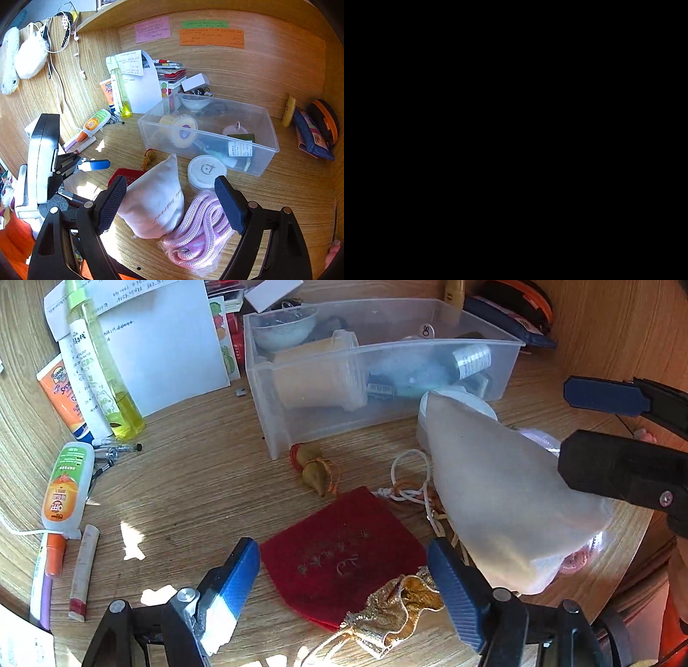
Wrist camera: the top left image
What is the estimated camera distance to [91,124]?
0.375m

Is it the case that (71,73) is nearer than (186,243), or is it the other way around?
(186,243)

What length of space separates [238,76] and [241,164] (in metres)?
0.294

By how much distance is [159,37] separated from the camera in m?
0.359

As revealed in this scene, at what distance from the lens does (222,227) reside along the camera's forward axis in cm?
13.8

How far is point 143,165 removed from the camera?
0.255 meters

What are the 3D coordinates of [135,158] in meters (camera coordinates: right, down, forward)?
(-0.075, 0.033, 0.282)

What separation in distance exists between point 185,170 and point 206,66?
0.336 m

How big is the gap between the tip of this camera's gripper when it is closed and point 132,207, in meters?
0.047

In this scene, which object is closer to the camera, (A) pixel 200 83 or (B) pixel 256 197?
(B) pixel 256 197

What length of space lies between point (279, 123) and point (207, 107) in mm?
259

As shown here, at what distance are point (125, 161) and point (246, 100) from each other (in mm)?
409

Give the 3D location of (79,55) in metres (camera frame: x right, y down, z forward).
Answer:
(-0.297, -0.289, 0.288)

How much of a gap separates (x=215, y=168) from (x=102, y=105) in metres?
0.450

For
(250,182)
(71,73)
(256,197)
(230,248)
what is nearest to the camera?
(230,248)

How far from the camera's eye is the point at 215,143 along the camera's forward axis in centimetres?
20.5

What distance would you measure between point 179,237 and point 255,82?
443mm

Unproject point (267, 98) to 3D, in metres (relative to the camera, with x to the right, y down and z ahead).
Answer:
(0.317, -0.147, 0.329)

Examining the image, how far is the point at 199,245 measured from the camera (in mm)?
121

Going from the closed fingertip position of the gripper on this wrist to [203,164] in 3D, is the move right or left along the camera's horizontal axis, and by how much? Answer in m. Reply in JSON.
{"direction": "right", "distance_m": 0.053}

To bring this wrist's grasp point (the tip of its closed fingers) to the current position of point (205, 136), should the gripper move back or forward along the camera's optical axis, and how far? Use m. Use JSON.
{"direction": "forward", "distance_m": 0.075}

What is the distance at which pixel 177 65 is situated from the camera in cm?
36.8

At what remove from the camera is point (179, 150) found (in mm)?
258

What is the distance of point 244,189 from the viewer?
0.633 feet

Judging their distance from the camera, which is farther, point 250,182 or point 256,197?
point 250,182

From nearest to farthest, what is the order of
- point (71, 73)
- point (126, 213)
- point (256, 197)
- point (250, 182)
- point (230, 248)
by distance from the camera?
point (126, 213), point (230, 248), point (256, 197), point (250, 182), point (71, 73)

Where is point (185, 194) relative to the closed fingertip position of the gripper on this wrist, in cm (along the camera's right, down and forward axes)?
(2.4, 4.7, 7.6)
